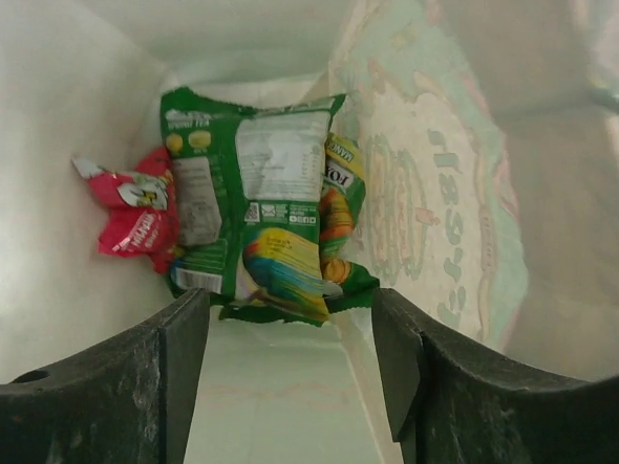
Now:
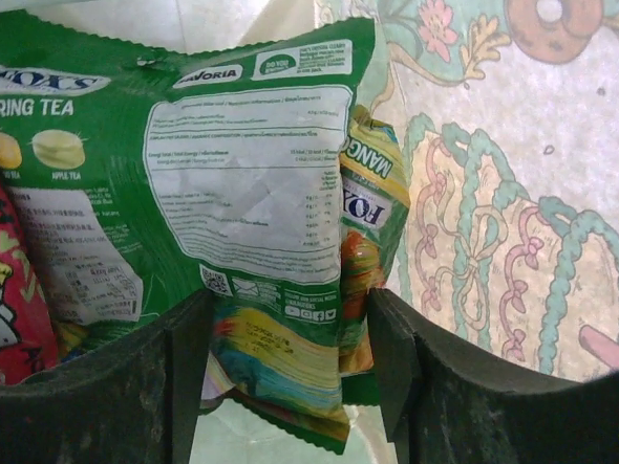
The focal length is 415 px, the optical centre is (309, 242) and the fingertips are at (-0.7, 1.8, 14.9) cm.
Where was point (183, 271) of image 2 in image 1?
[241, 208]
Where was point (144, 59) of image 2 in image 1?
[241, 109]
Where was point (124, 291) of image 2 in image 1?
[211, 225]
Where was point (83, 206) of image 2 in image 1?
[205, 165]
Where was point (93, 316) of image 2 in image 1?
[192, 240]
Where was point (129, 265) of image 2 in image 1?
[218, 205]
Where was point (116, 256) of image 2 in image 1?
[213, 197]
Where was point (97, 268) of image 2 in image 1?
[202, 206]
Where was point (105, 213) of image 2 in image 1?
[214, 168]
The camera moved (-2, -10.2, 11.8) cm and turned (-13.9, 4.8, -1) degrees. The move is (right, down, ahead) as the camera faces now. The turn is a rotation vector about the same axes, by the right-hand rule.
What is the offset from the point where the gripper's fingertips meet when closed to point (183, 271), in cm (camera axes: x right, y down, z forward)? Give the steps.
Same point in image 1: (241, 208)
Lens distortion: small
Corrected for the turn = (241, 208) rotated by (13.9, -4.8, 1) degrees = (202, 99)
Shift in y = 99 - 271 = -172 px
Pixels from centre = 99 - 242 = -143 px
Depth = (focal length × move down - pixels from centre × move ahead) / shift = (415 × (-10.2) - (-143) × 11.8) / (-172) = (-4233 - (-1687.4)) / (-172) = -2545.6 / (-172) = 14.8 cm
Right of the camera = (x - centre x) × depth / focal length = (183 - 309) × 14.8 / 415 = -4.5 cm
Down from the camera = (y - centre y) × depth / focal length = (271 - 242) × 14.8 / 415 = 1.0 cm
From the fingertips = (right, down, depth) - fingertips = (-4.5, 1.0, 14.8) - (-0.7, 1.8, 14.9) = (-3.8, -0.8, -0.1) cm
Between the fingers? maybe
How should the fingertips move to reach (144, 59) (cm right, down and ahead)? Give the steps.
Same point in image 1: (241, 109)
Lens distortion: small
Corrected for the turn = (241, 109) rotated by (13.9, -4.8, 1) degrees = (198, -20)
Shift in y = -20 - 59 = -79 px
Pixels from centre = -20 - 242 = -262 px
Depth = (focal length × move down - pixels from centre × move ahead) / shift = (415 × (-10.2) - (-262) × 11.8) / (-79) = (-4233 - (-3091.6)) / (-79) = -1141.4 / (-79) = 14.4 cm
Right of the camera ≈ -5.8 cm
Down from the camera ≈ -6.5 cm
From the fingertips = (right, down, depth) - fingertips = (-5.8, -6.5, 14.4) - (-0.7, 1.8, 14.9) = (-5.1, -8.3, -0.5) cm
Between the fingers? no
